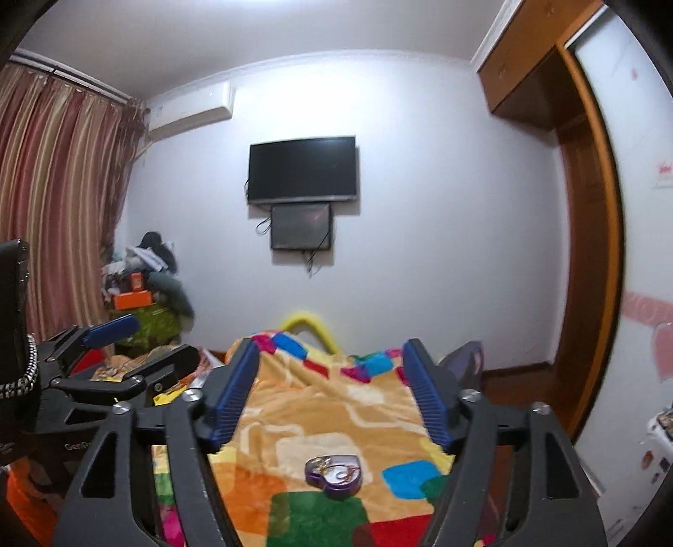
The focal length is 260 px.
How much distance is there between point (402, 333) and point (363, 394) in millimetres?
986

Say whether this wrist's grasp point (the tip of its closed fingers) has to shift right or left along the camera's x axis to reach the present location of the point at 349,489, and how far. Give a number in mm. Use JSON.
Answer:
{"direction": "right", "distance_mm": 34}

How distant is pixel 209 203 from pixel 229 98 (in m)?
0.876

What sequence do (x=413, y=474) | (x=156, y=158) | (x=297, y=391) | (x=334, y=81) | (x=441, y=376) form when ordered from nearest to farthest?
1. (x=441, y=376)
2. (x=413, y=474)
3. (x=297, y=391)
4. (x=334, y=81)
5. (x=156, y=158)

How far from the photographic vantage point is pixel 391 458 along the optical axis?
1.358 ft

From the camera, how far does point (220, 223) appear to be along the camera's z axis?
1776 millimetres

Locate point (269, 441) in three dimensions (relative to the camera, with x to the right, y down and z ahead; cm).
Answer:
(-12.5, 34.6, 46.7)

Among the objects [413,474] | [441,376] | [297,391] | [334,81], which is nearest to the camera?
[441,376]

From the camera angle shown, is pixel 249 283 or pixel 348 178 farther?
pixel 249 283

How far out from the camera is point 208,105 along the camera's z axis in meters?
1.549

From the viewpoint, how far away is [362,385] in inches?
34.94

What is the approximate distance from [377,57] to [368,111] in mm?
586

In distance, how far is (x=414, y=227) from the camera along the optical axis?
1.625 meters

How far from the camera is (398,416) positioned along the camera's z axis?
2.216 feet

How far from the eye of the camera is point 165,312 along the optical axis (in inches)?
67.07

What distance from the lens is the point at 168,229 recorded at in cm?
183.5

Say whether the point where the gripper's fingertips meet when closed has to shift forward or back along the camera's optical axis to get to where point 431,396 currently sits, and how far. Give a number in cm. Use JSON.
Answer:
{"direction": "back", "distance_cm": 3.6}

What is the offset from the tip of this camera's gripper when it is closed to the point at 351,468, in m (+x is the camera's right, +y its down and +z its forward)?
(0.041, 0.302, 0.242)

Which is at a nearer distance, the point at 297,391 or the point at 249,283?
the point at 297,391

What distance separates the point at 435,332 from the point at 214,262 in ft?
5.498

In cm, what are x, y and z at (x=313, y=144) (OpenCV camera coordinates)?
(-9.8, -88.9, 155.8)

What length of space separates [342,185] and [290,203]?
0.358 metres

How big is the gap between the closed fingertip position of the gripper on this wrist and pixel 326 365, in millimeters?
905

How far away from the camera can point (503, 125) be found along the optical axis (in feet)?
4.703

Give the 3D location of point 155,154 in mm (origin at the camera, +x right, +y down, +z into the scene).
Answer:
(-1576, -1137, 1789)

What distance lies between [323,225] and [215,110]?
4.228 feet
